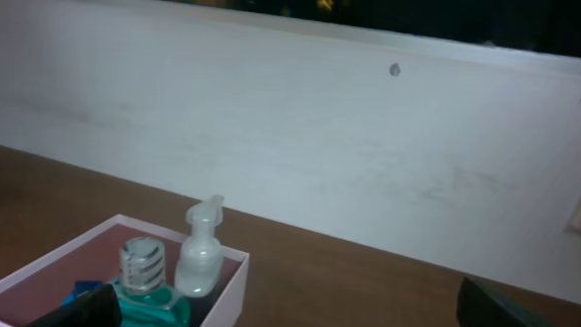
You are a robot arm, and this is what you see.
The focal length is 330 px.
- What is the fingertip distance to the white pump bottle seen at [197, 267] (inches)? Format: JSON
- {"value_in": 10.1}
- What lateral and vertical jog brings the TCP onto the line toward the mouthwash bottle seen at [155, 309] (inches)? Format: JSON Count right and up as positive.
- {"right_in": -3.7, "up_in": -4.8}
- Along the approach vector, what's the offset from the TCP to the mouthwash bottle seen at [155, 309] (inches)? Format: JSON
- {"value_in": 4.5}
